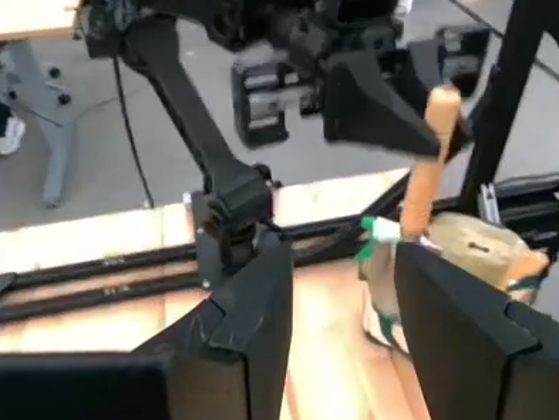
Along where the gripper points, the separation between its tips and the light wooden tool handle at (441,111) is 141 millimetres.
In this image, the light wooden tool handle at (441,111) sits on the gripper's right.
